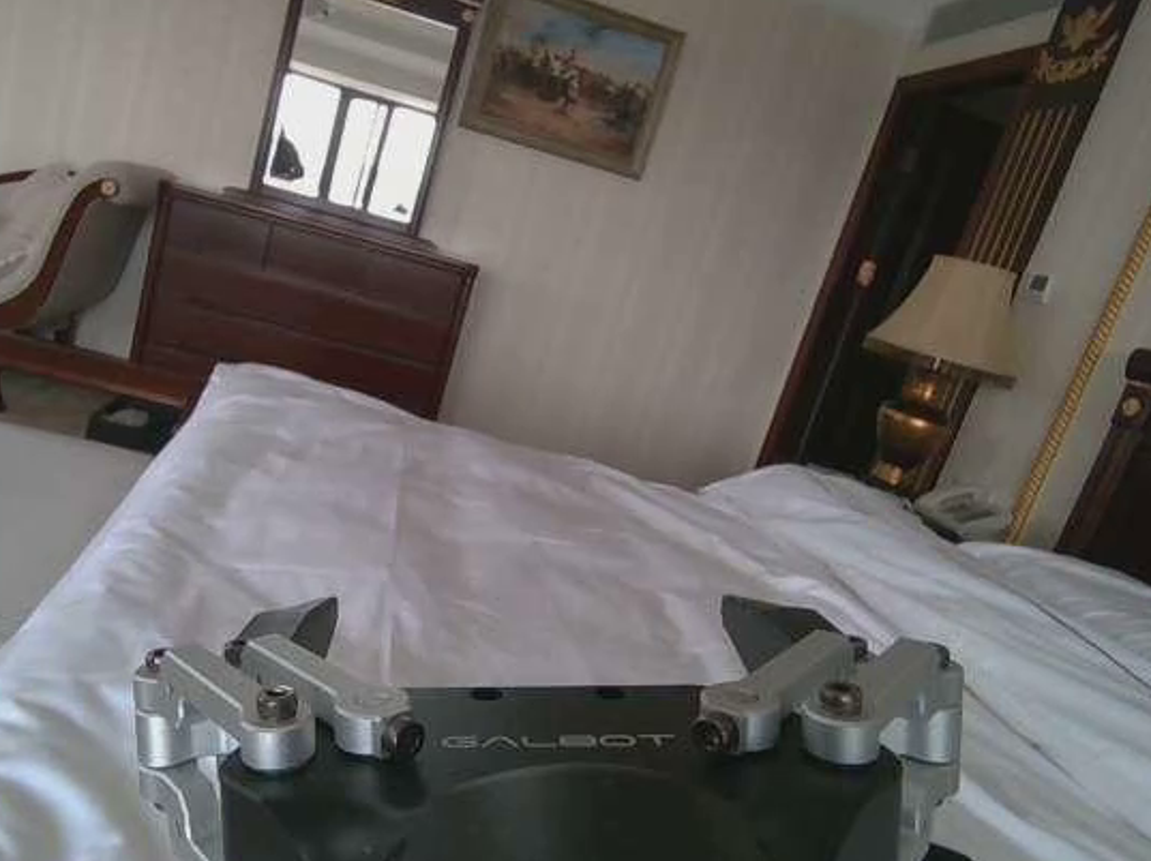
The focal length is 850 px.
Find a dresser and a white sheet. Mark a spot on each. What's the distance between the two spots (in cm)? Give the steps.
Dresser: pixel (251, 281), depth ≈ 304.5 cm
White sheet: pixel (485, 560), depth ≈ 109.4 cm
Difference in the image plane ≈ 108.6 cm
Depth difference = 304.5 - 109.4 = 195.1 cm
Total distance = sqrt(difference in the image plane^2 + depth difference^2) = sqrt(108.6^2 + 195.1^2) = 223.3 cm
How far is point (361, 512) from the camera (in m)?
1.106
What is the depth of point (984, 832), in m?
0.824
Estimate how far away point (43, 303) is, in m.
2.733
